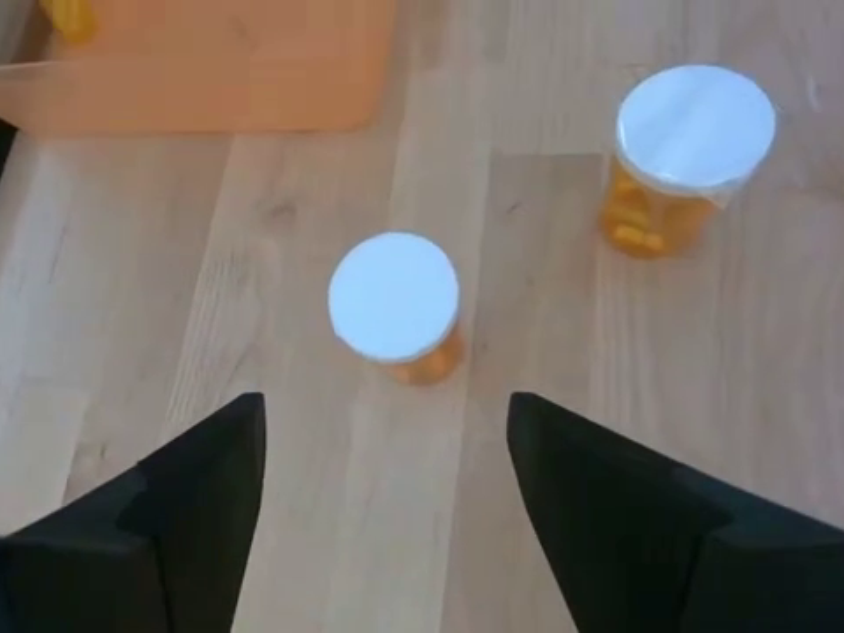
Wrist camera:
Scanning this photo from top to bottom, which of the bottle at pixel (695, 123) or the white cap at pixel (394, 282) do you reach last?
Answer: the white cap
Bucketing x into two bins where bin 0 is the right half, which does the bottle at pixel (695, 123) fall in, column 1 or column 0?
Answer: column 0
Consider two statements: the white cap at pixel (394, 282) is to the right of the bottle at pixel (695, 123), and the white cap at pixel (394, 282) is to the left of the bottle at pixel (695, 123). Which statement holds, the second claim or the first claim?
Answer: the second claim
